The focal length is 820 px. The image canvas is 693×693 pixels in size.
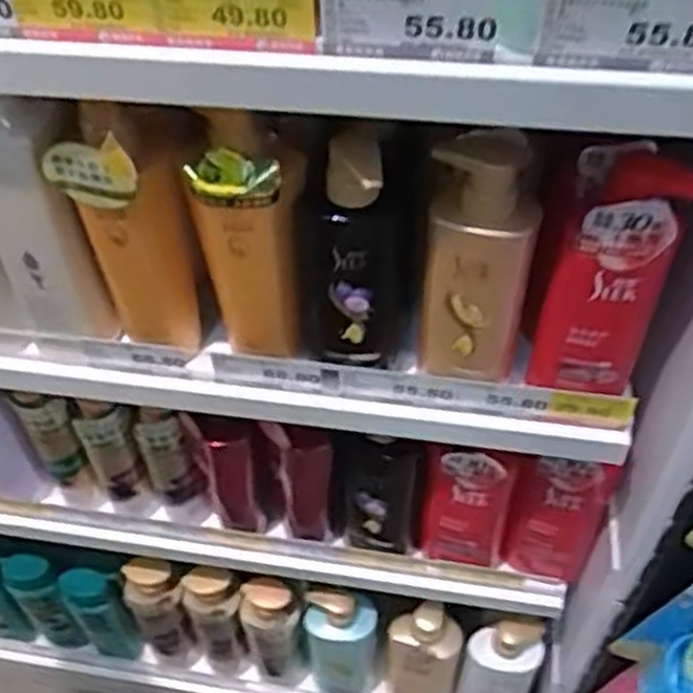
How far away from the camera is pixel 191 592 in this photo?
1000 mm

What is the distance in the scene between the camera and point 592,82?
1.402ft

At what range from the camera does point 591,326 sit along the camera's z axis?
0.58 m

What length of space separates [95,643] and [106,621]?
0.374 feet

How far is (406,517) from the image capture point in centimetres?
81.8

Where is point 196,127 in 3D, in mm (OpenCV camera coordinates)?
(-106, -155, 580)

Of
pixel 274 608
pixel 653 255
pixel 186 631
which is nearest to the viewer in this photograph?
pixel 653 255

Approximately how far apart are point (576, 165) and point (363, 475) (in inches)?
14.05

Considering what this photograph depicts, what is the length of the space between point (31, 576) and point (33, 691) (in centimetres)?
34.7

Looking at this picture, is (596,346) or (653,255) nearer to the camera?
(653,255)

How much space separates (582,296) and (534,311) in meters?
0.11

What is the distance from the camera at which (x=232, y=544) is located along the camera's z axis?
2.966 feet

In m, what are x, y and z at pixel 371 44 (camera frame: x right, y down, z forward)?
(0.013, -0.160, 0.439)

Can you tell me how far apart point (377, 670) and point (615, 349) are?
692 mm

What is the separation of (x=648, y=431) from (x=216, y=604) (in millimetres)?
561

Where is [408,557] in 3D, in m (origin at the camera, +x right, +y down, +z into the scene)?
(0.066, 0.225, 0.876)

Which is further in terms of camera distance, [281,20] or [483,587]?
[483,587]

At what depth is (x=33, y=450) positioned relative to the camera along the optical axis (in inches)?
34.02

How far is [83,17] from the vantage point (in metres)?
0.45

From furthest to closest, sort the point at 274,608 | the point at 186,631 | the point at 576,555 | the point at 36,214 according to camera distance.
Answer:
the point at 186,631 > the point at 274,608 > the point at 576,555 > the point at 36,214

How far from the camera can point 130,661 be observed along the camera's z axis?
1.15m

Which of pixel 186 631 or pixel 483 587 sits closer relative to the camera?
pixel 483 587

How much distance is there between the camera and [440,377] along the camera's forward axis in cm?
63.7
